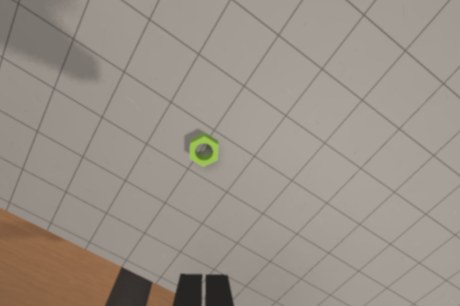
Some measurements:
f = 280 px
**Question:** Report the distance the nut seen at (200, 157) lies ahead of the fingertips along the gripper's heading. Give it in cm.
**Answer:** 17.8 centimetres

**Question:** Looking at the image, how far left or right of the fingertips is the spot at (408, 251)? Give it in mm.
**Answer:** 227 millimetres right

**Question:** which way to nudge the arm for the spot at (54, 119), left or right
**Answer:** Left

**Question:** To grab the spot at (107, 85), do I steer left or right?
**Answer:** Left

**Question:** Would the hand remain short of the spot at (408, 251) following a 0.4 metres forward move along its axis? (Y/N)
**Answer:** N

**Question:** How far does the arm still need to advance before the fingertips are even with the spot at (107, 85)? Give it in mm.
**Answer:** 187 millimetres

